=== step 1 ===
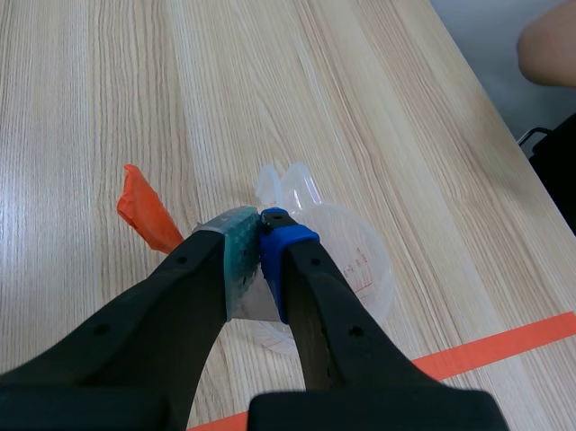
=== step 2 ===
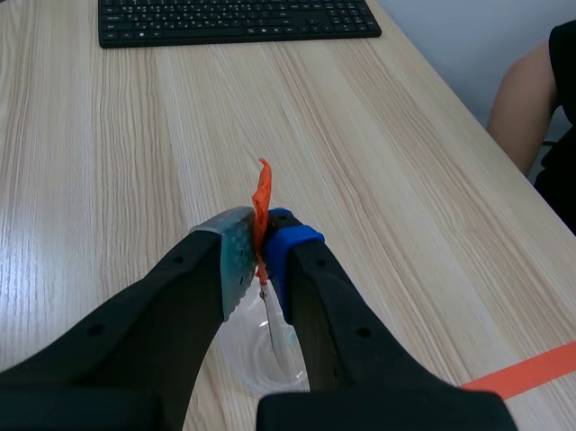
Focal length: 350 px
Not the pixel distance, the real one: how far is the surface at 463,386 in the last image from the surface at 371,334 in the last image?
approx. 27.3cm
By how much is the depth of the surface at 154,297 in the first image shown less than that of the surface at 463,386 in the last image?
20.6cm
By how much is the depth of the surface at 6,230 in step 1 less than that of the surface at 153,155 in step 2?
12.3cm
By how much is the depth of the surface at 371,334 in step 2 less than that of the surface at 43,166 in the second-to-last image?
21.6cm
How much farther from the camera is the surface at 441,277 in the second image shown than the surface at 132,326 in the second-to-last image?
27.0cm
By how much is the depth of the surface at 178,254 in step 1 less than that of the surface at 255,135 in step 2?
31.8cm
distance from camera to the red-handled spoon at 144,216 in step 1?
approx. 10.5cm
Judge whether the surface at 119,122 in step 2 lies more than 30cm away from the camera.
yes
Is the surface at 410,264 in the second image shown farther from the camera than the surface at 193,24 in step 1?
no
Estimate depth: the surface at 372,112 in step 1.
approx. 40.0cm
